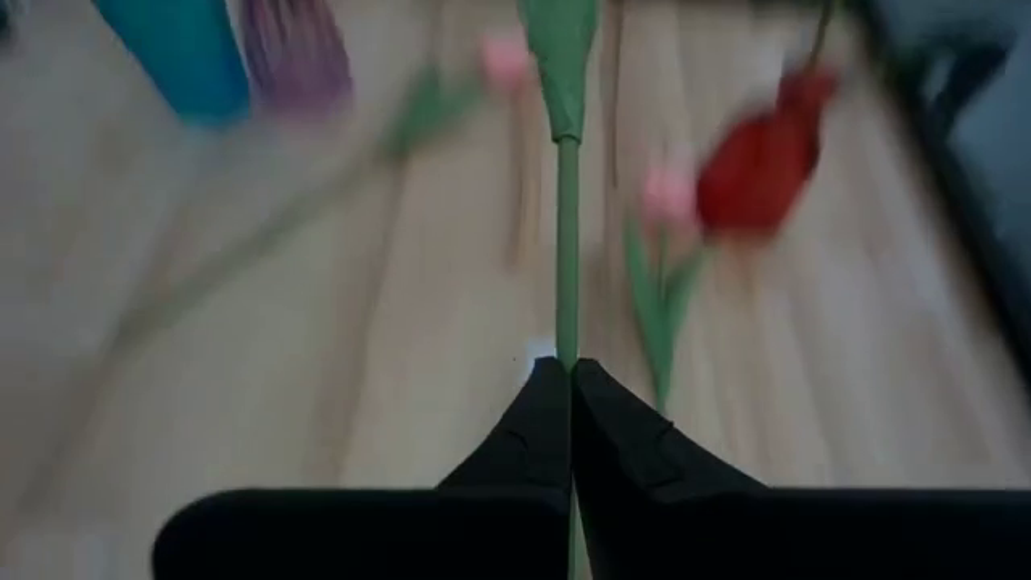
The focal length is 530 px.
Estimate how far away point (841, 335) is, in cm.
31.6
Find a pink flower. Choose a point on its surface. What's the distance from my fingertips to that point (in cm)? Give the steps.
Where the fingertips would meet: at (571, 381), depth ≈ 10.9 cm
Pink flower: at (506, 58), depth ≈ 39.2 cm
Ahead = object depth - fingertip depth = 39.2 - 10.9 = 28.3 cm
Right of the fingertips ≈ -2.1 cm
Down from the fingertips ≈ -19.4 cm
Straight-line distance = sqrt(ahead^2 + right^2 + down^2) = sqrt(28.3^2 + (-2.1)^2 + (-19.4)^2) = 34.4 cm
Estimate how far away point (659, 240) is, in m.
0.34
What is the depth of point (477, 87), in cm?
40.2
